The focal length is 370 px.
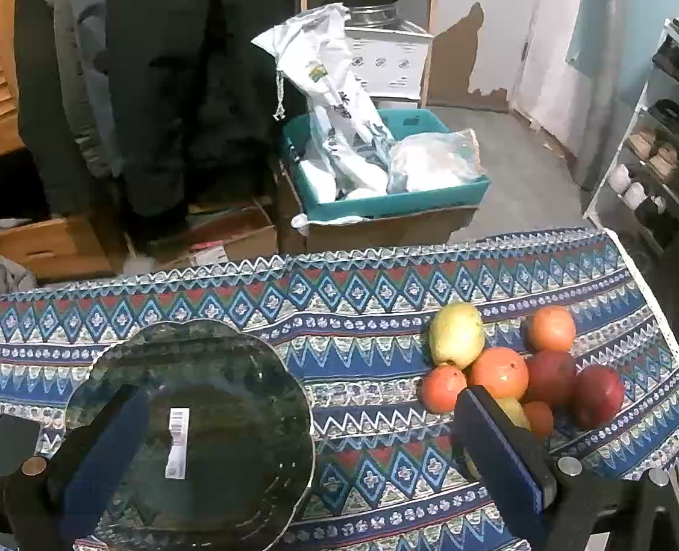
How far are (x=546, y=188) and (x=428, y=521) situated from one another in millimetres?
1467

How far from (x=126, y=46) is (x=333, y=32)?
14.33 inches

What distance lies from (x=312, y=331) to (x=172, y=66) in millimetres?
413

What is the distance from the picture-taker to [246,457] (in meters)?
0.308

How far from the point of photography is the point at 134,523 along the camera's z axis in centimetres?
24.7

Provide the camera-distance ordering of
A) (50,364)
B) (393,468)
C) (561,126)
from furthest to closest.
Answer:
(561,126) → (50,364) → (393,468)

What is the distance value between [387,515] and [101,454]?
0.923 feet

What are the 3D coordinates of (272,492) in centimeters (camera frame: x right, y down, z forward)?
(-5.6, 19.5, 28.6)

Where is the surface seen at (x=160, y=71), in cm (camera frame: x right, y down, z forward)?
(-24.2, -28.8, 41.4)

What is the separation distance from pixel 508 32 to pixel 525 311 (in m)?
1.698

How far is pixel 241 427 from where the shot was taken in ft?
1.070

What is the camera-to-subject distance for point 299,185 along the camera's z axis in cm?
61.0

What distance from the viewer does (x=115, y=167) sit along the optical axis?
516mm

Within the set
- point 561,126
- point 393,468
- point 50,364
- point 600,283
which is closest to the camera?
point 393,468

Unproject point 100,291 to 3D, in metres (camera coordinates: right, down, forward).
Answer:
(-0.292, 0.019, 0.386)

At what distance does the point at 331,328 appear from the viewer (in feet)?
1.267

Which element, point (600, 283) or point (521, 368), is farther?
point (600, 283)

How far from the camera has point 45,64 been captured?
0.362 meters

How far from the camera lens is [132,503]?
26.0 centimetres

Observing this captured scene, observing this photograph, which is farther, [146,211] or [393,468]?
[146,211]

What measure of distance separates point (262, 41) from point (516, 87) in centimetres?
178.6

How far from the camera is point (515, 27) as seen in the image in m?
1.393
